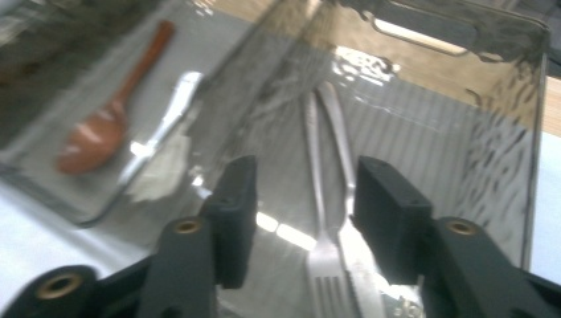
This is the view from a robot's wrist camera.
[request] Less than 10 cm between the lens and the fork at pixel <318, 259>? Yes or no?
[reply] no
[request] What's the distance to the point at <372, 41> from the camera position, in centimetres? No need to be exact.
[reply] 27
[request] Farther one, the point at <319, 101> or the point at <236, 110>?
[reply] point at <319, 101>
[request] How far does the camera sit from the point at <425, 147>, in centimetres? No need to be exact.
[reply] 24
